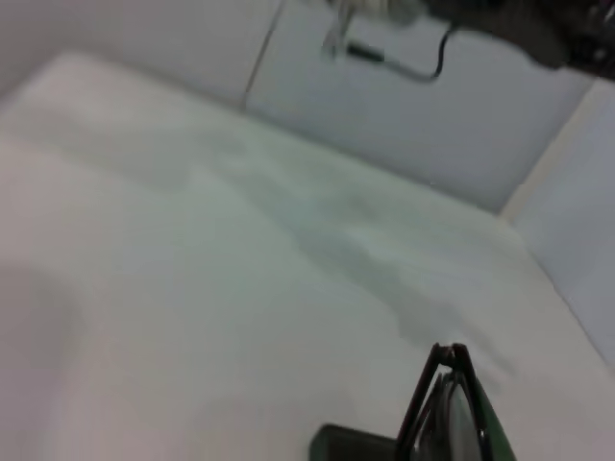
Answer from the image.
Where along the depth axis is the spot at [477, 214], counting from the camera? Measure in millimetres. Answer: About 771 mm
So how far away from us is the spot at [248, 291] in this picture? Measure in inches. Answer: About 16.6 in
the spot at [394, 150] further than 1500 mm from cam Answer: Nope
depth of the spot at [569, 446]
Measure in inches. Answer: About 17.2 in
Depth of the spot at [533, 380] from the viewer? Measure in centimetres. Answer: About 48.9 cm
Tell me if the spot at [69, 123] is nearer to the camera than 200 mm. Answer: Nope
